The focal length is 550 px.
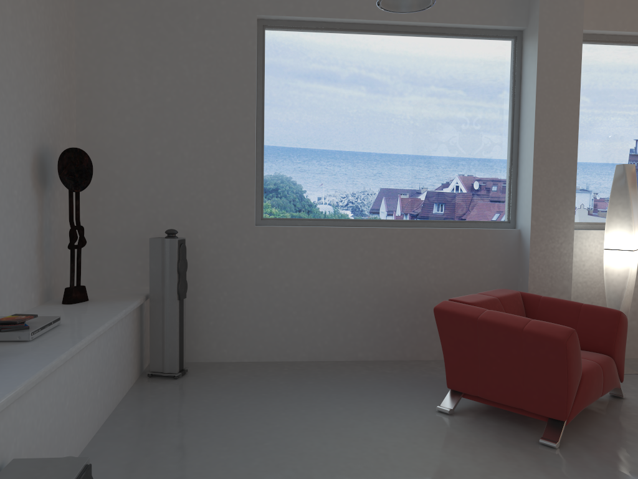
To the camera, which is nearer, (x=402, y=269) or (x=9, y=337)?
(x=9, y=337)

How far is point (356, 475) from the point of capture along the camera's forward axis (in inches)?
113

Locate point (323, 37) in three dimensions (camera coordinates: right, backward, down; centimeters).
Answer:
(4, -490, -179)

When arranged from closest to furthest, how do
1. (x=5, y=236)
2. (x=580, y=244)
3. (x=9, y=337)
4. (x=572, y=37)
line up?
(x=9, y=337), (x=5, y=236), (x=572, y=37), (x=580, y=244)

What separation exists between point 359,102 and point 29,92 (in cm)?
264

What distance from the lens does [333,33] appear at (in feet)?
16.1

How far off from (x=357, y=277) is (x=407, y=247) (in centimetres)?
52

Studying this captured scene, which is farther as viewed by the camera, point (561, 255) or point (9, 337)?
point (561, 255)

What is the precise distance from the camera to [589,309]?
4.03 m

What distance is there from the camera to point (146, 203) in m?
4.73

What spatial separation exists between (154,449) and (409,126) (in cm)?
339

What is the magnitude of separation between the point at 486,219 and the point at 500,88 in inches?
47.4

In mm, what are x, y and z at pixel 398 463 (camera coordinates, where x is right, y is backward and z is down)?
(431, -2998, 1216)

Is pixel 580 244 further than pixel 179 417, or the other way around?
pixel 580 244

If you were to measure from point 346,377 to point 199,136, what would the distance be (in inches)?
93.2

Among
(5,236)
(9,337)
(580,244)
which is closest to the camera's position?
(9,337)

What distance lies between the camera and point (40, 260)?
3.95 m

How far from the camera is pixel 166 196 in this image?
15.5ft

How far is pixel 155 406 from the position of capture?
12.4 ft

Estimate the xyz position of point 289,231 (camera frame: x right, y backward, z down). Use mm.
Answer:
(-260, -4848, -68)

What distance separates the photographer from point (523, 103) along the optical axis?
4987 millimetres

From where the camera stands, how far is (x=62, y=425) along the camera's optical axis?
2.79 m

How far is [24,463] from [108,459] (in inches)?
35.9
